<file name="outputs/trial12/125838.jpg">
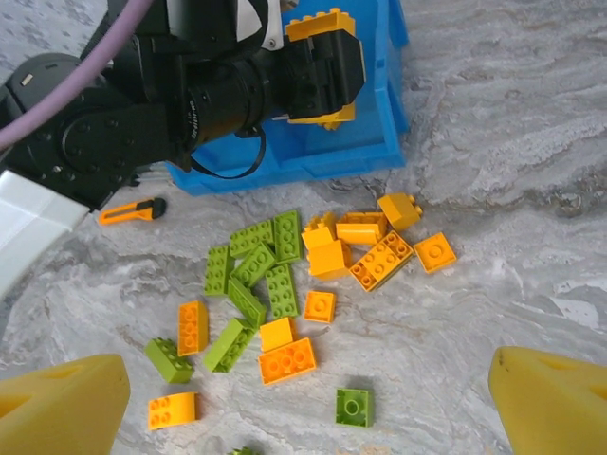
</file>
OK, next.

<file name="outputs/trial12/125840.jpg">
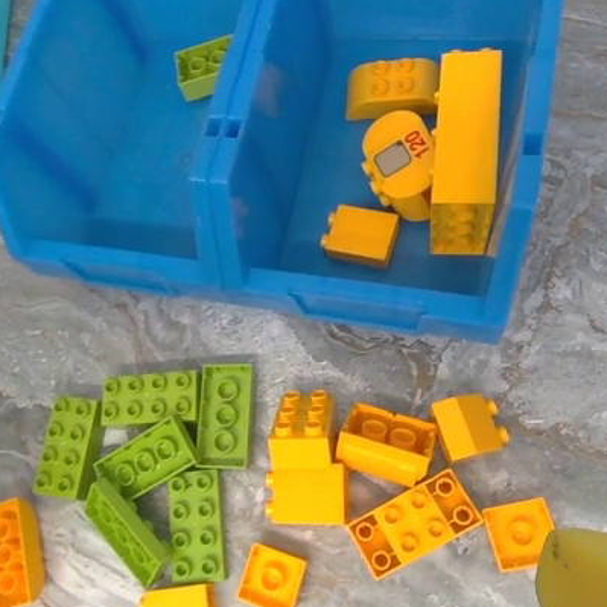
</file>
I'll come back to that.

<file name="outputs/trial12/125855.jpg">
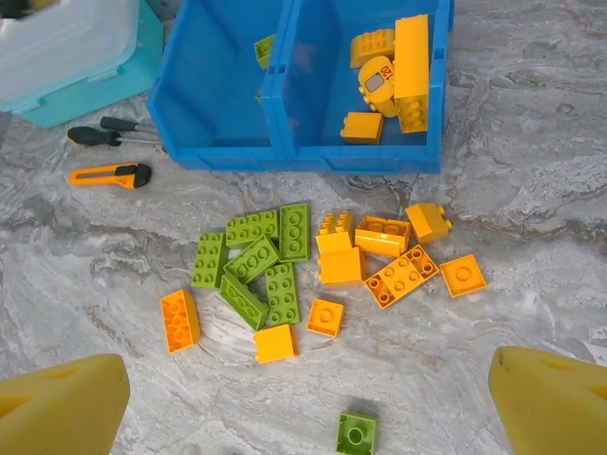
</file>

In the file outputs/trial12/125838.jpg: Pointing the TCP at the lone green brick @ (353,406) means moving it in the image down.
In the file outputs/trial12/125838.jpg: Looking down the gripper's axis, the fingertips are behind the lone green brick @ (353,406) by 174 mm.
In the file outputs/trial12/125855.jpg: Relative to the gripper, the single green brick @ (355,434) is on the right.
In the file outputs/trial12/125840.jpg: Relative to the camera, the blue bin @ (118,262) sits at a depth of 365 mm.
